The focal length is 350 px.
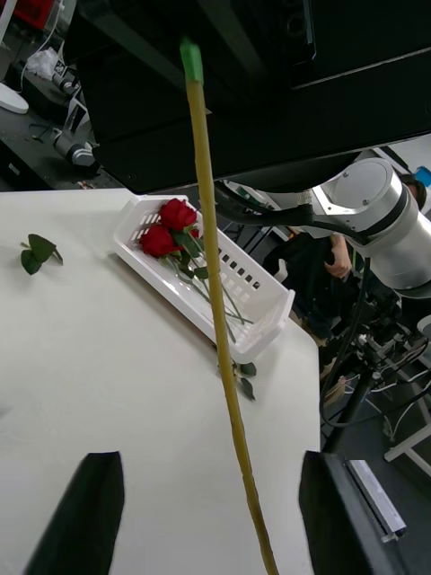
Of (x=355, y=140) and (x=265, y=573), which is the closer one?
(x=355, y=140)

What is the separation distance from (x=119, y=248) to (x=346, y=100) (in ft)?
1.977

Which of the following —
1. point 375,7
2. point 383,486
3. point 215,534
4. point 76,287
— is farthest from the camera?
point 383,486

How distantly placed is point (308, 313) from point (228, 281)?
32.85 inches

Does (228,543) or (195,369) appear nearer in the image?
(228,543)

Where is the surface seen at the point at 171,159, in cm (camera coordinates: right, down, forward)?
(-1.4, -4.2, 11.4)

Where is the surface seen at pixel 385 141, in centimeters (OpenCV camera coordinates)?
(4.7, -4.0, 9.5)

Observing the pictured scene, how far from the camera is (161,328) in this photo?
23.80 inches

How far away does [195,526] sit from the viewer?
373mm

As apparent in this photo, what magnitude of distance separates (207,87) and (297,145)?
0.101 feet

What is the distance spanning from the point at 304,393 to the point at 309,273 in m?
0.932

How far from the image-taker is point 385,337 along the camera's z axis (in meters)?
1.074

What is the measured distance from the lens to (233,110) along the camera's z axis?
100 millimetres

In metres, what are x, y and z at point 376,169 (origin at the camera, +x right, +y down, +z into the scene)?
(0.143, -0.104, 0.307)

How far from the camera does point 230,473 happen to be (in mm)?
458

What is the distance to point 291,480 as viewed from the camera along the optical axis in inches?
20.66

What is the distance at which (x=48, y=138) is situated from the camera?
97.18 inches

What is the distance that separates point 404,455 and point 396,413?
47.6 cm

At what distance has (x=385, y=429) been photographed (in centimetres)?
283.4

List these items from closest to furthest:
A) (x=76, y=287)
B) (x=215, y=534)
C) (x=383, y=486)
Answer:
(x=215, y=534) < (x=76, y=287) < (x=383, y=486)

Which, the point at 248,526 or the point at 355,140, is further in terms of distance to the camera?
the point at 248,526

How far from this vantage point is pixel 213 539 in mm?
373

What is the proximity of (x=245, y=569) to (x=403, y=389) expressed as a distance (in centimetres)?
378.1
